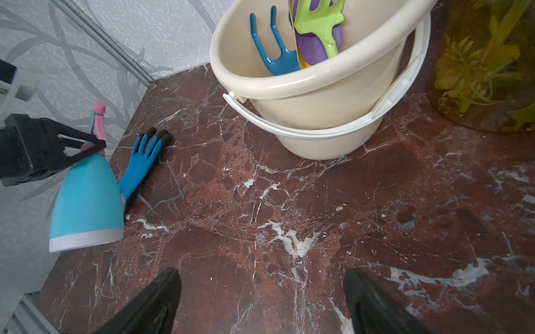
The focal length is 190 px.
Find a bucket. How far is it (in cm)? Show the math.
Pixel: (315, 103)
Opposite edges: (218, 79), (413, 79)
Span in the image = 413 - 218 = 195 px
Actual span ≈ 19.2 cm
Depth = focal length · actual span / span in the image = 190 · 19.2 / 195 = 18.7 cm
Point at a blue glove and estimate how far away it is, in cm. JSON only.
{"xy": [143, 153], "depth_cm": 49.0}
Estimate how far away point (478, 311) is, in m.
0.178
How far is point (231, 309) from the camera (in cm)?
27.0
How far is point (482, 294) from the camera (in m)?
0.181
